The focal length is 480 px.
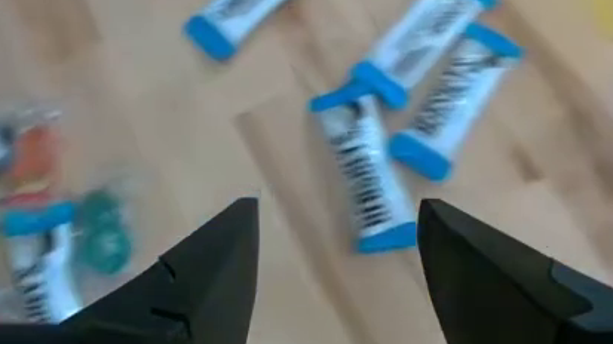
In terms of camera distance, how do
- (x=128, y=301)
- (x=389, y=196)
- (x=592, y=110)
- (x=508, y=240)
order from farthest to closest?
1. (x=592, y=110)
2. (x=389, y=196)
3. (x=508, y=240)
4. (x=128, y=301)

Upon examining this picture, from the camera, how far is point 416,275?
248 millimetres

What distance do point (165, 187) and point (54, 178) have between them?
0.199 ft

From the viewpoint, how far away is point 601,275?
0.246m

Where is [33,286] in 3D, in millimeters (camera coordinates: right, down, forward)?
(-134, 56, 238)

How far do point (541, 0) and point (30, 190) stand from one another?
30.5 cm

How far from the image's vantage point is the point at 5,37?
0.279m

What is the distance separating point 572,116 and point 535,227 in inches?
2.61

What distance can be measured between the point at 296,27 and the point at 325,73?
3.3cm

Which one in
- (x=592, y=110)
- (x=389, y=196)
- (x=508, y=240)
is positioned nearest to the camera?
(x=508, y=240)

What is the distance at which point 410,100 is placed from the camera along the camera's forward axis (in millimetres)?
265

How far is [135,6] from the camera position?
28.1 cm

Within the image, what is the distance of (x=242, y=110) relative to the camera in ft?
0.876

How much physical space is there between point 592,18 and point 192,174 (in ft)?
0.803

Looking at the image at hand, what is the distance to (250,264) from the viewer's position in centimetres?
9.4

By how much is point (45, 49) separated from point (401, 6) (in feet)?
0.687

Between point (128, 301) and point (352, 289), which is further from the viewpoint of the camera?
point (352, 289)

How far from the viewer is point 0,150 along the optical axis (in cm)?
26.0

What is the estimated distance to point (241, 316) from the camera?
88mm

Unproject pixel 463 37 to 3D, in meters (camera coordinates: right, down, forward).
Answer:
(0.088, -0.075, 0.265)

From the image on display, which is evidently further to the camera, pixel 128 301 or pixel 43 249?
pixel 43 249

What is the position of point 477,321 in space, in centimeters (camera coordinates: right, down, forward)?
(2.9, 2.5, 8.4)

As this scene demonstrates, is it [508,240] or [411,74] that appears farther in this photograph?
[411,74]
